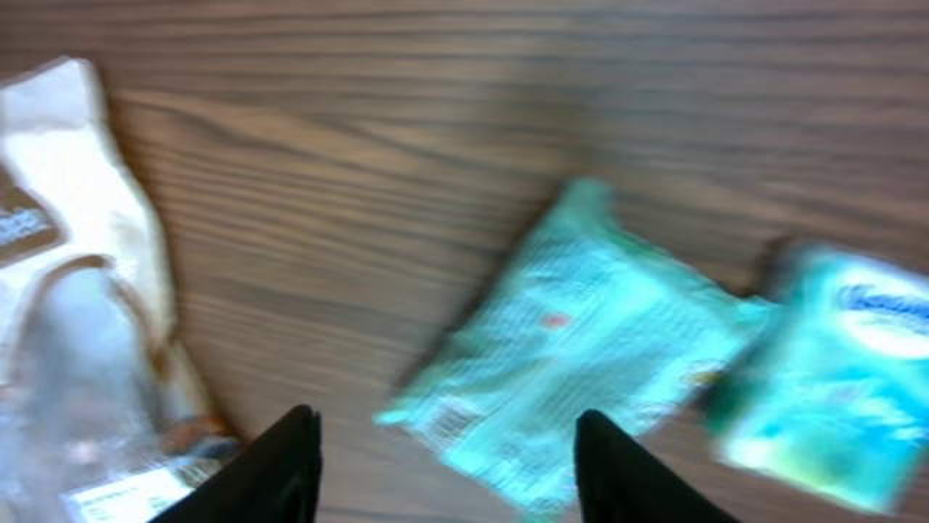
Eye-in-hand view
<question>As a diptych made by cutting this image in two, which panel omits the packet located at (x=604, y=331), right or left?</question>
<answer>Left</answer>
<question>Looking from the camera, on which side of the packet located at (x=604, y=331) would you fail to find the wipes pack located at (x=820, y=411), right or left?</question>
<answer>Left</answer>
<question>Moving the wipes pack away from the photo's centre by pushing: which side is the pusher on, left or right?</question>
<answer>Left</answer>
